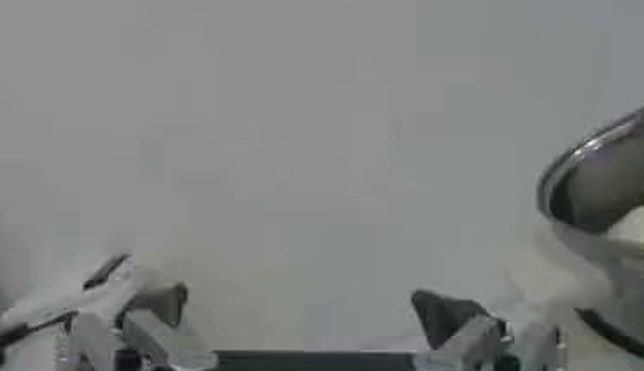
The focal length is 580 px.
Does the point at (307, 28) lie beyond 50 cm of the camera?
Yes
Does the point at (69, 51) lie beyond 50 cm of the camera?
Yes
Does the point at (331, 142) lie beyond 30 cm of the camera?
Yes
